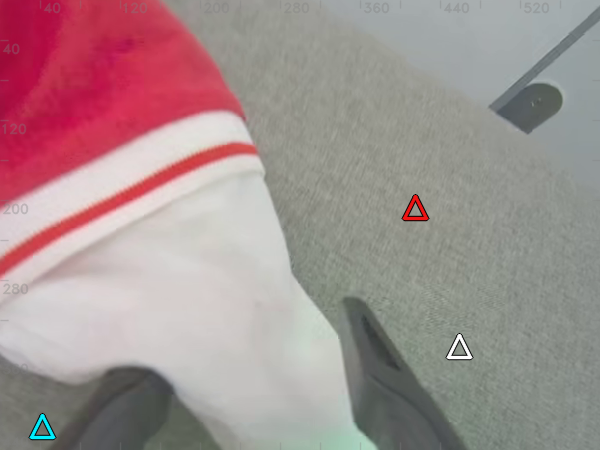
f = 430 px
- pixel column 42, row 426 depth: 10 centimeters
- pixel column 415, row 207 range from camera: 18 centimeters
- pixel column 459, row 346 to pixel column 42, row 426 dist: 13 centimeters
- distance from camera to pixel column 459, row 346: 16 centimeters
